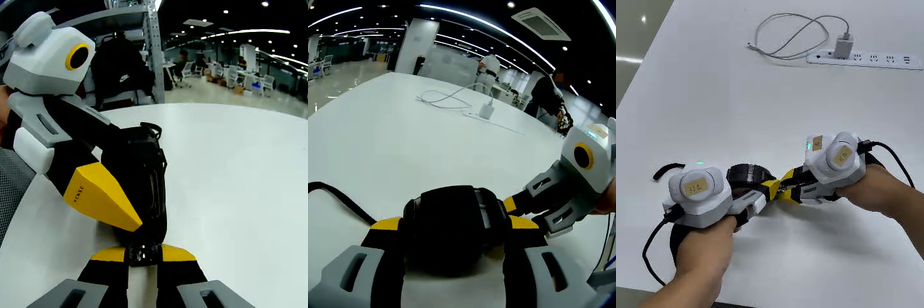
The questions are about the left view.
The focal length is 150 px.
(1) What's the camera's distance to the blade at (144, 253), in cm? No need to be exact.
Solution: 10 cm
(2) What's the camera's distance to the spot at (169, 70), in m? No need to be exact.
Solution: 3.20 m
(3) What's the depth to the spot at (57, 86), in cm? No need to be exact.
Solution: 10 cm
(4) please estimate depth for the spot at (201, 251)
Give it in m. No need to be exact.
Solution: 0.12 m
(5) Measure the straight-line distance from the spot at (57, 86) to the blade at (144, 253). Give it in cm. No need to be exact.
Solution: 15 cm
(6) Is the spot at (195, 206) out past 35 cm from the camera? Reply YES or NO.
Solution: NO
